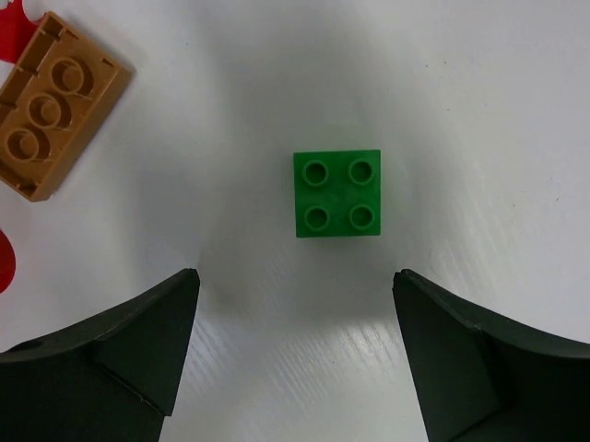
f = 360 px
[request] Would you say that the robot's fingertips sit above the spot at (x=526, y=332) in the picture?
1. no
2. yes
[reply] 2
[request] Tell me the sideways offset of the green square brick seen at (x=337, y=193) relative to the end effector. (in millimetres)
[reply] Right by 16 mm.
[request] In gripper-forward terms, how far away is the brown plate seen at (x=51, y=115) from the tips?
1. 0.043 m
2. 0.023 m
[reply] 1
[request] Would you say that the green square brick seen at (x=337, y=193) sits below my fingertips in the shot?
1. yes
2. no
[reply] 2
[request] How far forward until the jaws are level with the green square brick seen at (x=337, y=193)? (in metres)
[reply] 0.013 m.
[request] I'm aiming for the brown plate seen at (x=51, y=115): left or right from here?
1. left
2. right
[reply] 1
